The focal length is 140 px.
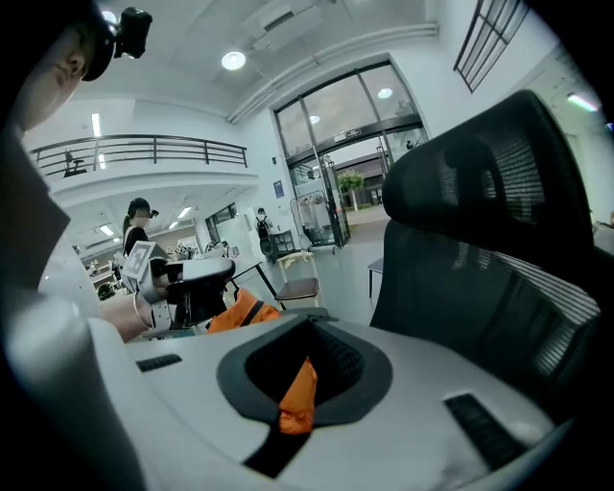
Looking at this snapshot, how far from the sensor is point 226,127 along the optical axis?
11.055ft

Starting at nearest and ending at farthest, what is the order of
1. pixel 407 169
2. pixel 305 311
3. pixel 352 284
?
pixel 407 169, pixel 305 311, pixel 352 284

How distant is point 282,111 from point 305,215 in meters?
3.22

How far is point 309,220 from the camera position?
11.385 ft

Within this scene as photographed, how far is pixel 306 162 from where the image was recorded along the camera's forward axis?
3.52 meters

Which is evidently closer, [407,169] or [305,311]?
[407,169]

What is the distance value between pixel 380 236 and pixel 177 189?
487.8cm

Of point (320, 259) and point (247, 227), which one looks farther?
point (247, 227)

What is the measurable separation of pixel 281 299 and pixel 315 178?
3.26 metres

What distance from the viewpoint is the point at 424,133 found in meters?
2.09

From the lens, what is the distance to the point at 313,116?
9.937 feet

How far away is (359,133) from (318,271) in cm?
303.9

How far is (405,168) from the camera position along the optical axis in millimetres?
233

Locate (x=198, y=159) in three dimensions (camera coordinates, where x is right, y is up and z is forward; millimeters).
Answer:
(-2645, 1961, 2683)

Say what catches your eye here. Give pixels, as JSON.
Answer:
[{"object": "orange fabric", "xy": [299, 393]}]

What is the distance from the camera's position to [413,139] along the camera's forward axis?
2.32 metres

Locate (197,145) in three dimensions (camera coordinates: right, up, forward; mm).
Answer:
(-2731, 2360, 2621)

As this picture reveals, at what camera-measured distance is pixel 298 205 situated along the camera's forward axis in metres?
3.44
